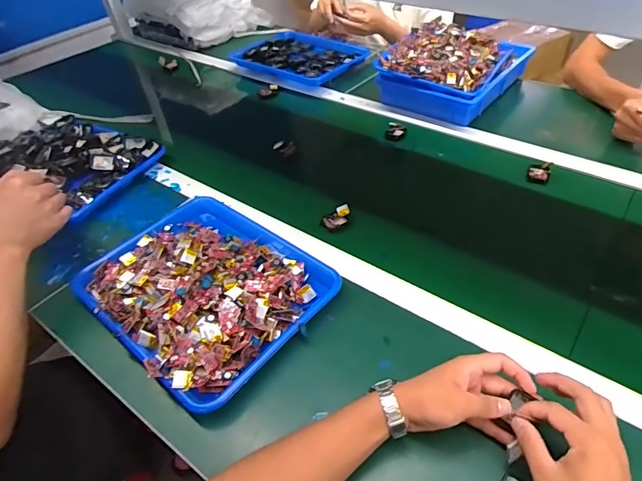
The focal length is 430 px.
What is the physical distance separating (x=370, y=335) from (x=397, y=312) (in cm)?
4.7

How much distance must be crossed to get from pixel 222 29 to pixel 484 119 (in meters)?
0.826

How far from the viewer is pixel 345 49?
112.9 centimetres

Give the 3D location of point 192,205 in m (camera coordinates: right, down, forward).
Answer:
(-0.212, -0.058, 0.731)

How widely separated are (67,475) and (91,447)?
5.4cm

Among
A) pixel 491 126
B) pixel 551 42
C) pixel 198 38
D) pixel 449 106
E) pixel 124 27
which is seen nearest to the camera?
pixel 449 106

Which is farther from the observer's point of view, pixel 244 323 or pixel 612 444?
pixel 244 323

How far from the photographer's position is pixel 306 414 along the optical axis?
19.82 inches

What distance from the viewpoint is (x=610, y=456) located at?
0.333 metres

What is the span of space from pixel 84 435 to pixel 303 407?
1.334 feet

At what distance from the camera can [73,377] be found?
2.255ft

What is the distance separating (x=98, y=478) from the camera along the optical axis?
0.754 meters

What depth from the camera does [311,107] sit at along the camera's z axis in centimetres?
107.6

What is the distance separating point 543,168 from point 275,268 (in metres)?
0.498

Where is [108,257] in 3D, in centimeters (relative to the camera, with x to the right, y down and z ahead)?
(-31.7, 2.5, 67.1)

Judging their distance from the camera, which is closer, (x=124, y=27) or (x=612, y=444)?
(x=612, y=444)

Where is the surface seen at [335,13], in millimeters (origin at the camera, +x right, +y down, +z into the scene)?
(41, -598, 1124)

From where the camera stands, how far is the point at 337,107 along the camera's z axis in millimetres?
1098

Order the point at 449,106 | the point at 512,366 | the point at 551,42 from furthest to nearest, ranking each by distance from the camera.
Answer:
the point at 551,42 → the point at 449,106 → the point at 512,366

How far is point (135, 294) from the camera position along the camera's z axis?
60.6 centimetres

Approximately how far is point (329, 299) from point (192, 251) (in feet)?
0.691

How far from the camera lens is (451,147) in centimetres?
95.1
